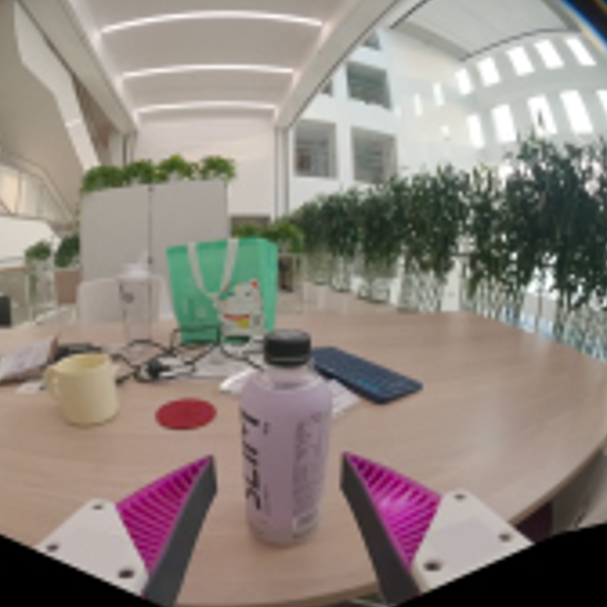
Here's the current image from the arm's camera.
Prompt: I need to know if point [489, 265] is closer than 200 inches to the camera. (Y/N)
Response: Y

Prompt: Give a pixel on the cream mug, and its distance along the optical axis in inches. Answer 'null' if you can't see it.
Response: [88, 388], 14 inches

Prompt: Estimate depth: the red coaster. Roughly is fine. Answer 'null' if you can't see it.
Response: Looking through the camera, the red coaster is about 17 inches away.

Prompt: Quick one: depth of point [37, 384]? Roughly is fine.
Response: Measured from the camera, point [37, 384] is 17 inches away.

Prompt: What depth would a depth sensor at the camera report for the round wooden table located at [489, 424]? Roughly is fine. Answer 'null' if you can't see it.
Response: The round wooden table located at [489, 424] is at a depth of 15 inches.

